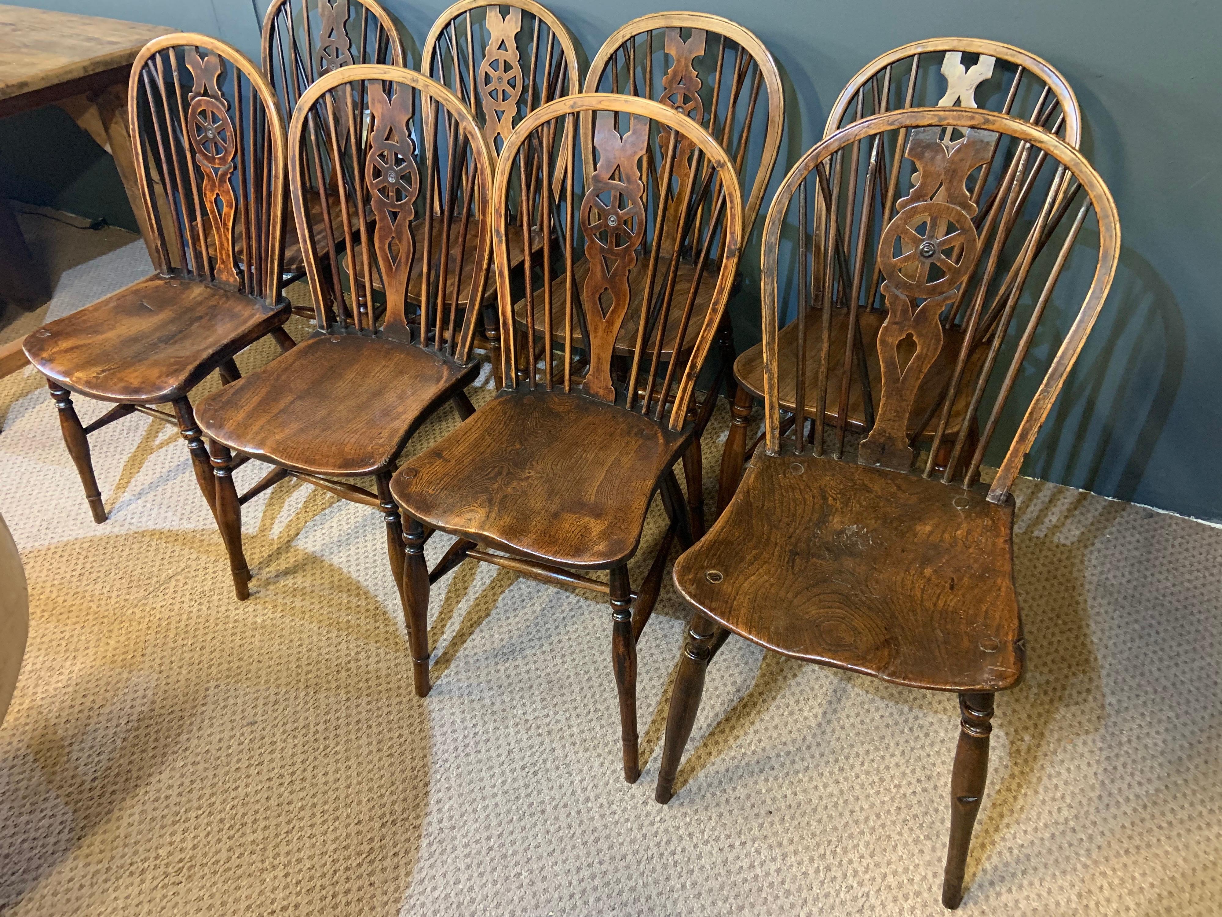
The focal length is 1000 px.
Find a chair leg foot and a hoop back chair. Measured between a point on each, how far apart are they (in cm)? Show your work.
Chair leg foot: at (967, 788), depth: about 138.1 cm
Hoop back chair: at (870, 487), depth: about 156.3 cm
Gap across the image: about 41.8 cm
Depth gap = 156.3 - 138.1 = 18.2 cm
Total distance = sqrt(gap across the image^2 + depth gap^2) = sqrt(41.8^2 + 18.2^2) = 45.6 cm
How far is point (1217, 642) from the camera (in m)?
1.873
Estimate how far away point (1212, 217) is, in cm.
178.6
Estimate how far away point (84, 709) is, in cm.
178.9
